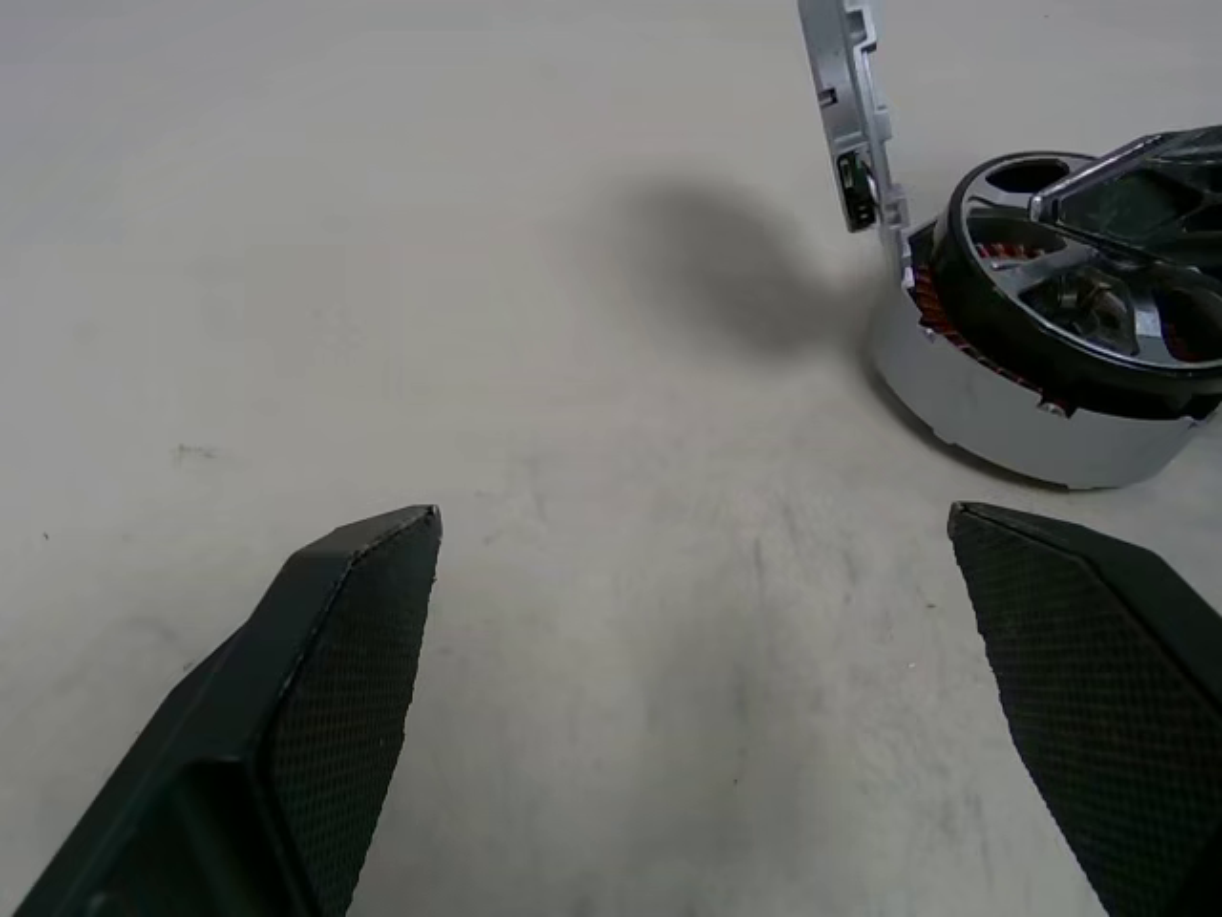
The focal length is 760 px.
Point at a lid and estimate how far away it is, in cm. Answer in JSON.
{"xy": [837, 27], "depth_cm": 15.9}
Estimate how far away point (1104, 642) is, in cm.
7.1
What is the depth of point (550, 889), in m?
0.127
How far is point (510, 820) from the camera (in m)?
0.132
